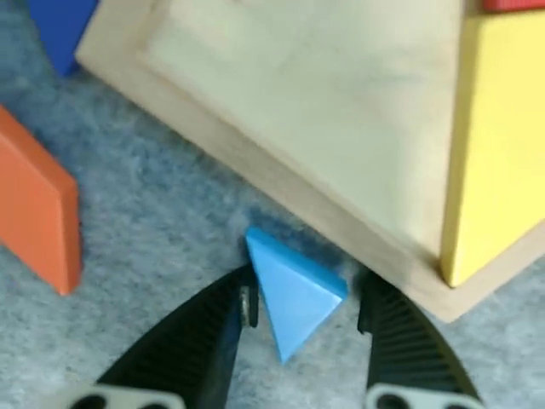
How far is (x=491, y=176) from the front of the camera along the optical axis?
0.290 feet

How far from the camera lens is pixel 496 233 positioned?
0.312 ft

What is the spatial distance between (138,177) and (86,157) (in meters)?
0.014

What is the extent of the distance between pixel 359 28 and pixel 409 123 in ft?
0.080

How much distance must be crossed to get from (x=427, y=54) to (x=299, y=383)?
0.365 ft

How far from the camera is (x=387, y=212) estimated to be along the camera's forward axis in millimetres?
101

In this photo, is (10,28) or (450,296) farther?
(450,296)

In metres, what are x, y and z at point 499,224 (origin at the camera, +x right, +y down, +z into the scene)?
(0.053, 0.005, 0.094)

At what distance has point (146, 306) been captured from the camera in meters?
0.121

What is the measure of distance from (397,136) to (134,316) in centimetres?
9.7

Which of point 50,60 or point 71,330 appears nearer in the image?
point 50,60

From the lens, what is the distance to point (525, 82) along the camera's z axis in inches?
3.10

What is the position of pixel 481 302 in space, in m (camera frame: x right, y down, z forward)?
(0.061, 0.030, 0.117)

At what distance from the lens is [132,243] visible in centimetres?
11.1

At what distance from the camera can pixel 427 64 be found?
0.085 m

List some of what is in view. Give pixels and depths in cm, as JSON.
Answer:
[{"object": "tray", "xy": [255, 162], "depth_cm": 9.1}, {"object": "small light-blue triangle", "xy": [293, 298], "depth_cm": 10.6}, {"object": "grey bench", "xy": [153, 222], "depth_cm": 10.8}]

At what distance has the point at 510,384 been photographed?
0.438 feet

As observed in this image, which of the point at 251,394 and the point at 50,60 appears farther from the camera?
the point at 251,394
